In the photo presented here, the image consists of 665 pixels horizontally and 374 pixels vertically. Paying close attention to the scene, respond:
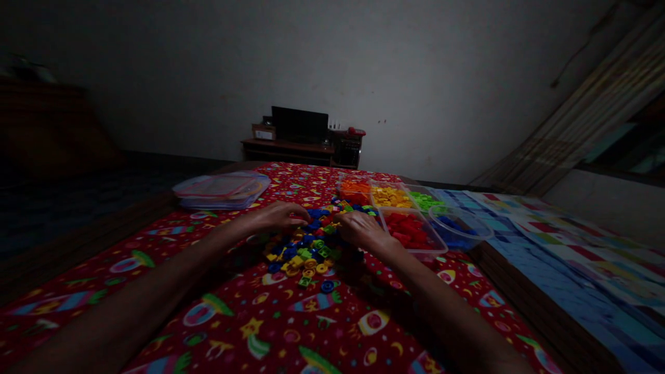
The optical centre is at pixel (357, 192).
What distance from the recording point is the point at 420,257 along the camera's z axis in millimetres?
361

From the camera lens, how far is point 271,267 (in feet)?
0.944

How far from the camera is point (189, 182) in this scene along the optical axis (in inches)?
18.05

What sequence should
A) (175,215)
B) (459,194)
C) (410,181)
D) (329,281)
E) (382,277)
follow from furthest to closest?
(459,194) → (410,181) → (175,215) → (382,277) → (329,281)

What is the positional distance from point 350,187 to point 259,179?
29.5 cm

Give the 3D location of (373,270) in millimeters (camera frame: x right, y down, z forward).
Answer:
(31, 200, 316)

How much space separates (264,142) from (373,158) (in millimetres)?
1165

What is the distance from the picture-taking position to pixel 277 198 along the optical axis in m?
0.503

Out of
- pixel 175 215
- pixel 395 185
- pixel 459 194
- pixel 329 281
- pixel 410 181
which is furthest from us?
pixel 459 194

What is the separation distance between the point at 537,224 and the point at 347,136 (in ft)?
5.867

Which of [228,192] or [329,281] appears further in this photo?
[228,192]

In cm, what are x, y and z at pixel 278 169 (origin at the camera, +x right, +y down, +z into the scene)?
(-35.0, -13.2, 72.8)

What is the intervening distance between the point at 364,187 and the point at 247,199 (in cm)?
33.6

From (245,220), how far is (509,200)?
6.666 feet

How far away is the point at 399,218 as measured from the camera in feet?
1.431

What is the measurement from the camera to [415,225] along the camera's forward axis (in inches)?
16.75

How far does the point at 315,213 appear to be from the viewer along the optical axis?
0.401 m

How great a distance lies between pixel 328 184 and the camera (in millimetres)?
660

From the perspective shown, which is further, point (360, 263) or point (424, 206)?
point (424, 206)

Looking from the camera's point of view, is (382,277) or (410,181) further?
(410,181)

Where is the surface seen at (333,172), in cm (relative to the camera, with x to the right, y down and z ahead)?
(-12.1, -13.0, 81.0)

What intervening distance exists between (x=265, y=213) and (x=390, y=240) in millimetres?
209

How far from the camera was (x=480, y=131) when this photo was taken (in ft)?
6.288
